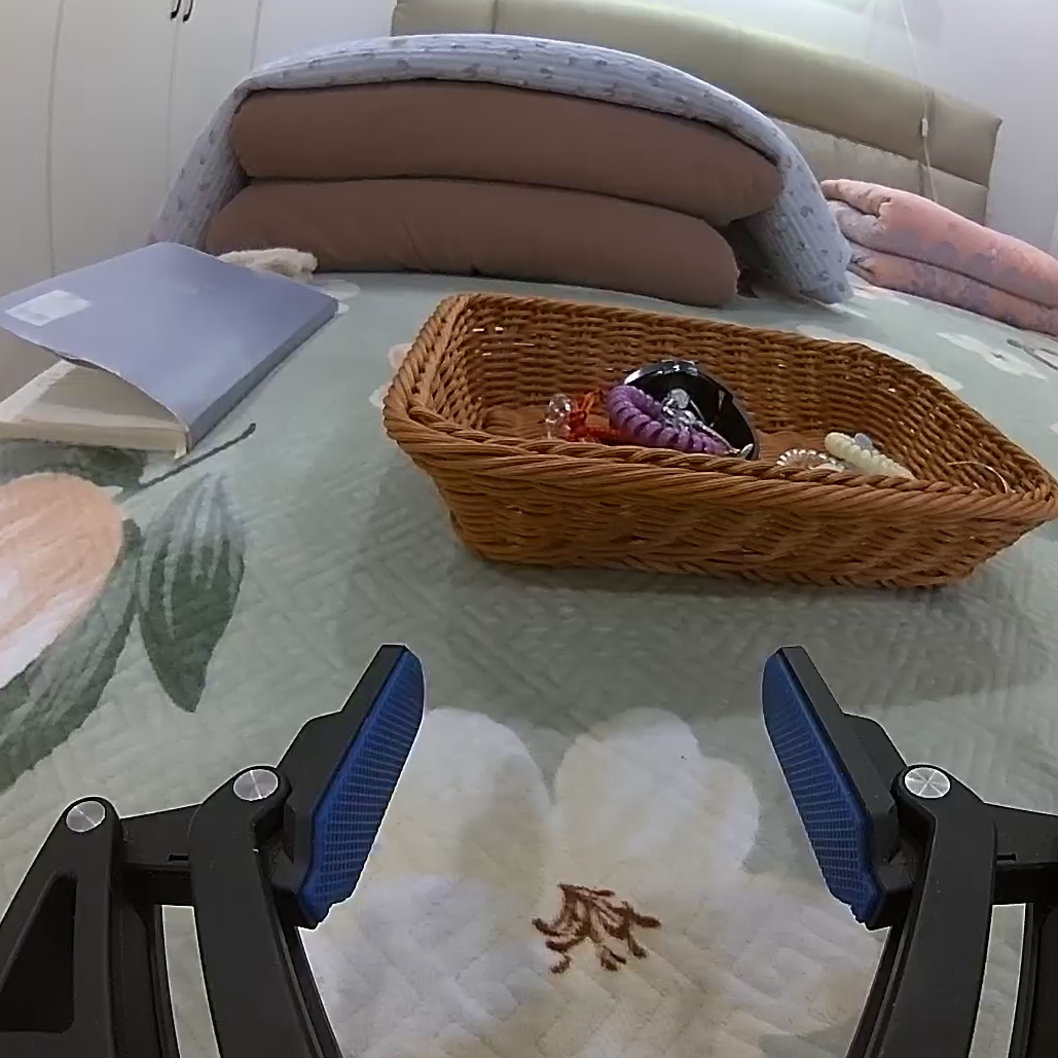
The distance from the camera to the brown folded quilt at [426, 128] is 57 centimetres.
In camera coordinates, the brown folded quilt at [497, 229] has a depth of 62 centimetres.
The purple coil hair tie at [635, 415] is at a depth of 23 centimetres.
